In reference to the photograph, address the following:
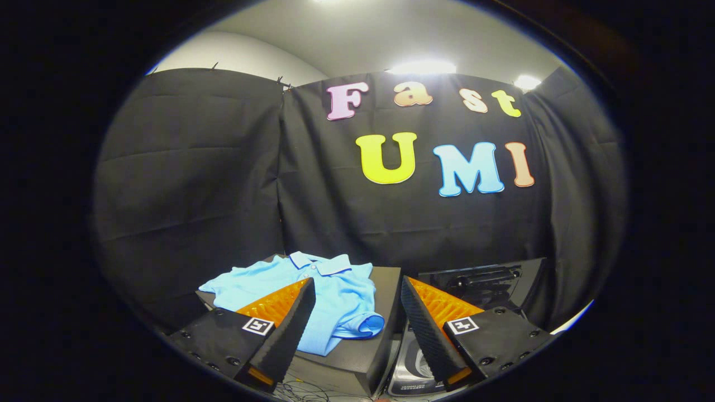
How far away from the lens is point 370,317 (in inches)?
7.63

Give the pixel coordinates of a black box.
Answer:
(368, 347)

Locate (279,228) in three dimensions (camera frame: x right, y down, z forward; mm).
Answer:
(-494, 130, 1010)

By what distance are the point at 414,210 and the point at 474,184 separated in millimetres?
365

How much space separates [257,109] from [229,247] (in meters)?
0.904

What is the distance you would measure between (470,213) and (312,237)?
89.3 cm

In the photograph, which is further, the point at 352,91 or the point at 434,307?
the point at 352,91

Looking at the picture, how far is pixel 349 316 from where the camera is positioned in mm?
209

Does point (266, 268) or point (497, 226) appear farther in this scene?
point (497, 226)

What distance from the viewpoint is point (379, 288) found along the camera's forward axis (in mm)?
325

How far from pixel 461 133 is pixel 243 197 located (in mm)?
1235

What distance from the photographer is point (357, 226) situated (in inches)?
39.77

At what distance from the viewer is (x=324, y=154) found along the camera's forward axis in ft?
3.261

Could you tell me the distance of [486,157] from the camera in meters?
0.792

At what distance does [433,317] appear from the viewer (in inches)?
3.20

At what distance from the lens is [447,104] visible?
841mm

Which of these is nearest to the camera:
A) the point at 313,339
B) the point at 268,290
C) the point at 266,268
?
the point at 313,339

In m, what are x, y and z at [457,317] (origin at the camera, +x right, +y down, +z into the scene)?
(0.054, 0.071, 0.076)
